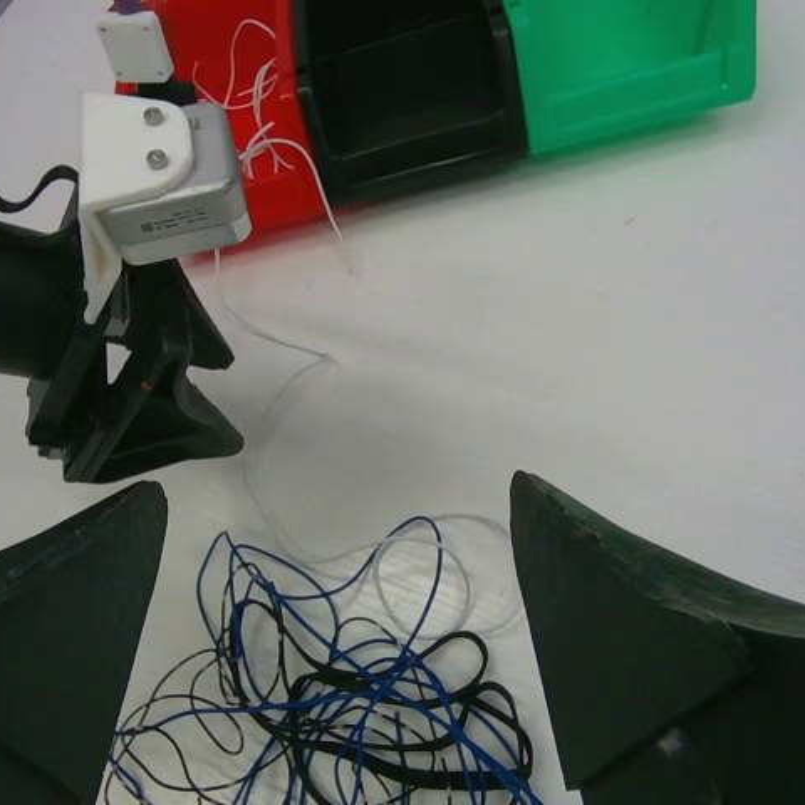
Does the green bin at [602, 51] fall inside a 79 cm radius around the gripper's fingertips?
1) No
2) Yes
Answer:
2) Yes
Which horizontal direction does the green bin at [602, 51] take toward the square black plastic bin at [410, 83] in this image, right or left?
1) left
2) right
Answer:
1) left
